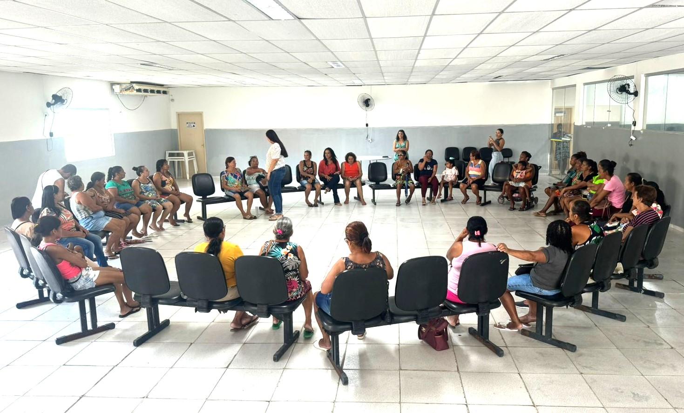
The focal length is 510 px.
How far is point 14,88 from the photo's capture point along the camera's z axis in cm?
843

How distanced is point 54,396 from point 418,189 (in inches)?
370

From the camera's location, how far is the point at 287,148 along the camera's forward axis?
45.8 feet

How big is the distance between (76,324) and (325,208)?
5756 millimetres

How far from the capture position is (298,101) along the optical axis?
13.7 meters

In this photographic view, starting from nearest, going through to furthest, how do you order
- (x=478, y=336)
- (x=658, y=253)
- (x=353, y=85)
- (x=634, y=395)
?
(x=634, y=395) → (x=478, y=336) → (x=658, y=253) → (x=353, y=85)

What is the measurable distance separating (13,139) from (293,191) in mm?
4714

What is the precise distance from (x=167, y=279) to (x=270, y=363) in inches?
39.2

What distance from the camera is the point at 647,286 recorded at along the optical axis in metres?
4.85

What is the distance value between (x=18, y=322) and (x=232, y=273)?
81.3 inches

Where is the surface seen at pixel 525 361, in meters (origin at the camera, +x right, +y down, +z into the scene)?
(1.24, 1.04, 3.46)

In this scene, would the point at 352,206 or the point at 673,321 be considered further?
the point at 352,206

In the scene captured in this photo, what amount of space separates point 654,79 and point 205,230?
7.28 metres

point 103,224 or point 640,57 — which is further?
point 640,57

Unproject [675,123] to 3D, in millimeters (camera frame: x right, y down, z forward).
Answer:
(4636, -1151, 7129)

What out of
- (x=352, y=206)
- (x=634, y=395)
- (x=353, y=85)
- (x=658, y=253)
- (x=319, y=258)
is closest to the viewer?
(x=634, y=395)

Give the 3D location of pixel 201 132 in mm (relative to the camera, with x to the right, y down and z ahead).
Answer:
(-3910, -2071, 14273)

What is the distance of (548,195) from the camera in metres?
9.03

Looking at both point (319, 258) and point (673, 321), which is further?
point (319, 258)

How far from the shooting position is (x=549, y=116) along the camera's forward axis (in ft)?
43.2

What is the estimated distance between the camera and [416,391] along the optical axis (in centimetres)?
311

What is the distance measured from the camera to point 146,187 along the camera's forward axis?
7.72 m

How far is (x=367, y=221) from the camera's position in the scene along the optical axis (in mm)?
8266
